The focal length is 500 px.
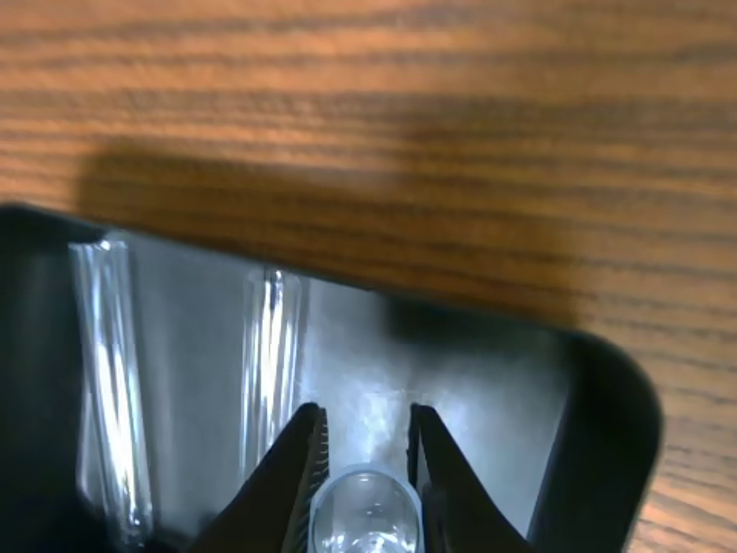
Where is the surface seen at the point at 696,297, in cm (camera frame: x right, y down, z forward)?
(9.2, 0.6, 14.1)

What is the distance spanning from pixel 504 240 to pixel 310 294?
0.062 meters

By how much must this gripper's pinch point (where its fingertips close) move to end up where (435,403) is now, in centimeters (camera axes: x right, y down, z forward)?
(2.1, 0.9, 6.0)

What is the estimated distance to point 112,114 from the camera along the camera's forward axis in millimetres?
171

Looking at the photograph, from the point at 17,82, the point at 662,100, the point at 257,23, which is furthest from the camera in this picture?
the point at 17,82

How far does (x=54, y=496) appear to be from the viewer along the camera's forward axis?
17.7 centimetres

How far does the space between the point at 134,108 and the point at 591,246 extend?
0.153 m

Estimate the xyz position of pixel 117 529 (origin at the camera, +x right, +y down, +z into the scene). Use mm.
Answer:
(-93, 94, 184)

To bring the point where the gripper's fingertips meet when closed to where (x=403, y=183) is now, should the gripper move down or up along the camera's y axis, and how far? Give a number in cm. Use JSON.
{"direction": "up", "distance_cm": 5.9}

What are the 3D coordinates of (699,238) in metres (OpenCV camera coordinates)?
(0.092, -0.010, 0.139)

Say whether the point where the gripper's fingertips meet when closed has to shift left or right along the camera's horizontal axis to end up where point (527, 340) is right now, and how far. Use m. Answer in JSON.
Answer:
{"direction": "right", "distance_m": 0.048}

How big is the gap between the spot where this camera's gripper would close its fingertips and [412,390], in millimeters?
63

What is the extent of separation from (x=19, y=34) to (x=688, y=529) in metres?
0.273

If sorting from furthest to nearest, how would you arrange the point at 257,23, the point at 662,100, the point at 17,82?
1. the point at 17,82
2. the point at 257,23
3. the point at 662,100

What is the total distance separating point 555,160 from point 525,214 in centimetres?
1.7

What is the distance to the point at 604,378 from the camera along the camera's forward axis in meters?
0.142

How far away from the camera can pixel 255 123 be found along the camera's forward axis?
0.159 metres

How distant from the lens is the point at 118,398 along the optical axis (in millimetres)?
178

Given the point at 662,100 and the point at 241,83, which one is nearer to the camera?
the point at 662,100

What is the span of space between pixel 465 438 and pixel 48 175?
6.76 inches

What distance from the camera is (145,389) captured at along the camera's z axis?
178mm

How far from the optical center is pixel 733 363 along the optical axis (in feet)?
0.464

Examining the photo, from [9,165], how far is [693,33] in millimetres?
225

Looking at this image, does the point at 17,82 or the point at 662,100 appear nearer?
the point at 662,100

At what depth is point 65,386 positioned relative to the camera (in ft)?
0.569

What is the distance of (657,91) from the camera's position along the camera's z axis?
13.6cm
